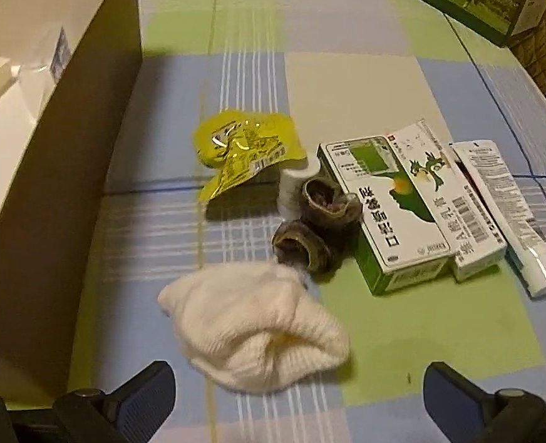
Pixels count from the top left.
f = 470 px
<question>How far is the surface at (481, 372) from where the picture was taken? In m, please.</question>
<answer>about 0.265 meters</answer>
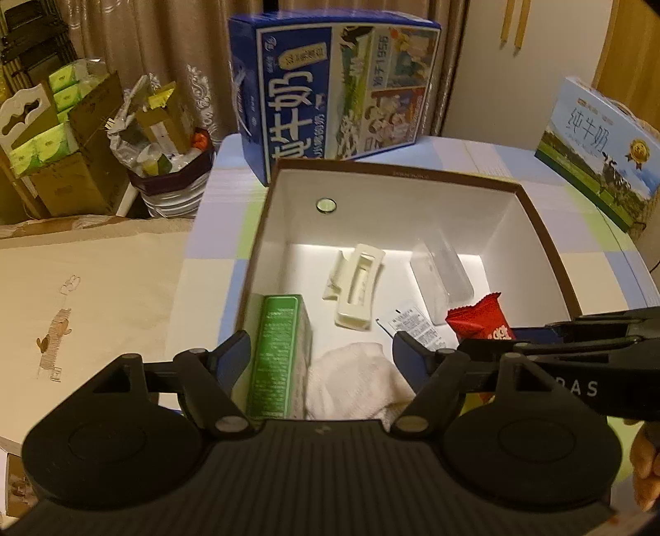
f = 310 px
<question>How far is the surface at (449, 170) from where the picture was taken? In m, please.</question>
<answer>about 0.462 meters</answer>
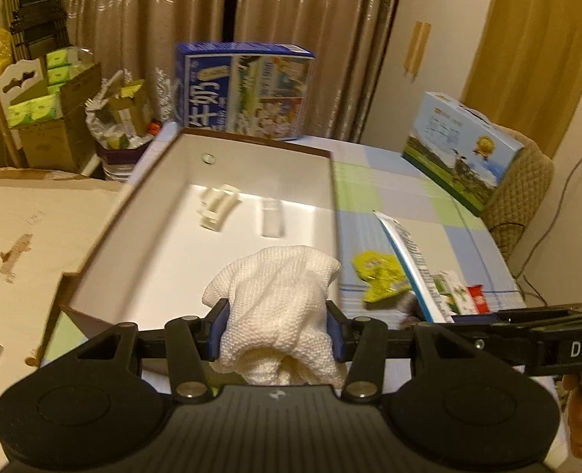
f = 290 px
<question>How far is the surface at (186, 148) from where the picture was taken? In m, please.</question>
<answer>about 0.449 meters</answer>
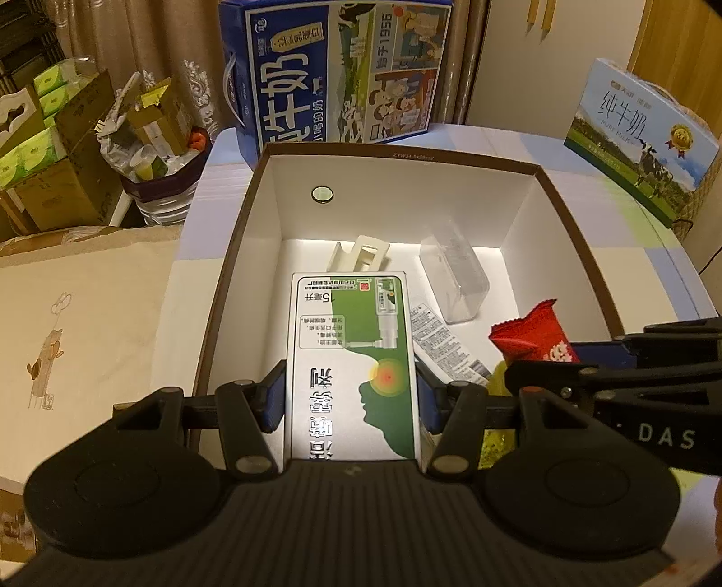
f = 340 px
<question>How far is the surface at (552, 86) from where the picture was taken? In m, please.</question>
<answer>about 0.694 meters</answer>
